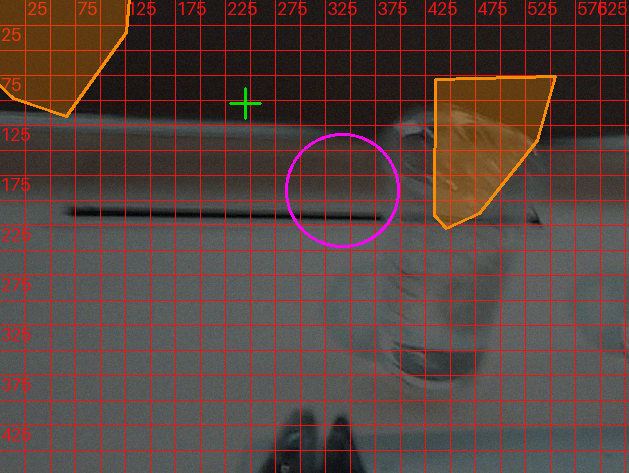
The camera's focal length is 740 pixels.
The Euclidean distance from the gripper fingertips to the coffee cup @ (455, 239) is 293 mm.
